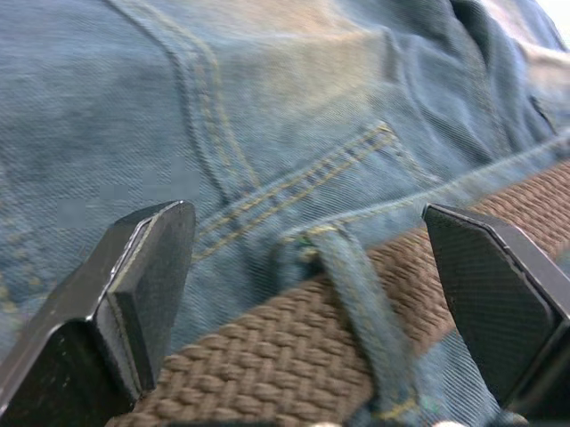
Q: depth from camera for the braided belt at pixel (266, 355)
A: 80 millimeters
Q: How far away does the spot at (140, 349) sit from the point where this was shot?
A: 62 millimeters
Q: please estimate depth for the spot at (51, 140)
A: 98 millimeters
Q: Along the viewing direction, how far away is the spot at (169, 211)?
A: 79 millimeters
Q: what is distance of the spot at (500, 99) to the camera
A: 190 millimeters
Q: farther from camera: the spot at (376, 310) or the spot at (533, 245)?
A: The spot at (376, 310)
